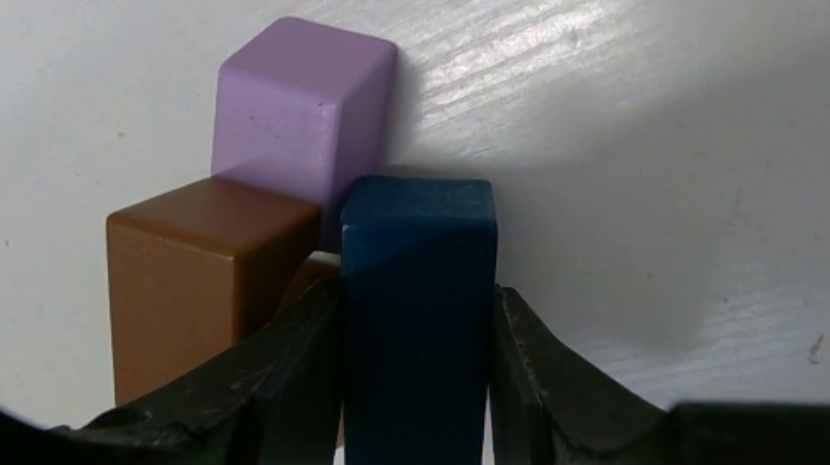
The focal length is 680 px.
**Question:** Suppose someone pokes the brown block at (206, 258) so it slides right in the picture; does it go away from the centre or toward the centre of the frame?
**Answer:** Toward the centre.

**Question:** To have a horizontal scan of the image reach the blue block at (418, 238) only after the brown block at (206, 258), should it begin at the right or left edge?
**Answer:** Left.

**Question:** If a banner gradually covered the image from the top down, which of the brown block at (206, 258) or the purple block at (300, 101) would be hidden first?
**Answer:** The purple block.

